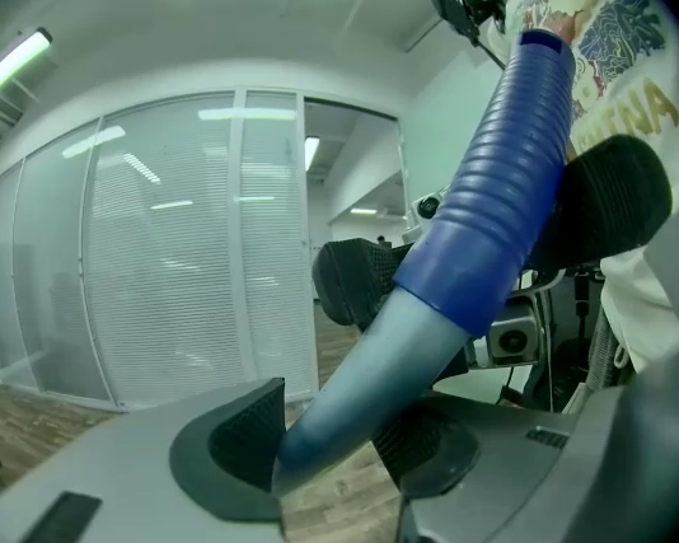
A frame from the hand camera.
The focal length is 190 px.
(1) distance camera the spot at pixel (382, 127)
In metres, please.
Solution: Depth: 2.558 m.
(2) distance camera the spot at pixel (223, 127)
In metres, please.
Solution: Depth: 1.059 m.
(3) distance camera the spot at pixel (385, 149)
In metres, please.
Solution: Depth: 2.553 m.
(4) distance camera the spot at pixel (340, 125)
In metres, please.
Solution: Depth: 3.031 m.
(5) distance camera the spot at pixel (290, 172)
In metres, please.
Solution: Depth: 1.248 m.
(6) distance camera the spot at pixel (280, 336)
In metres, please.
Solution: Depth: 1.245 m.
